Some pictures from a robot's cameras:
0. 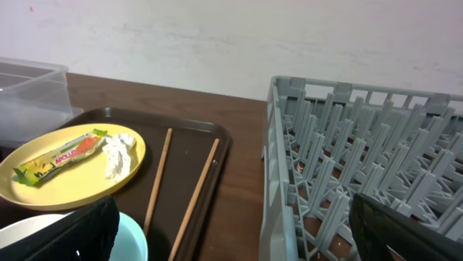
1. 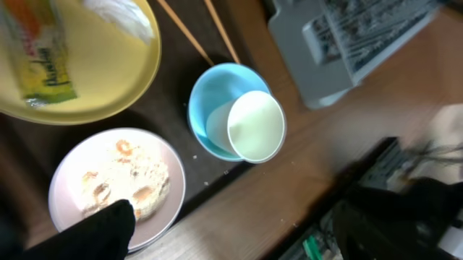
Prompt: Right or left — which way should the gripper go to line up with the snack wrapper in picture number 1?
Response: Left

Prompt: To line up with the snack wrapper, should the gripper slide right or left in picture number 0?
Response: Left

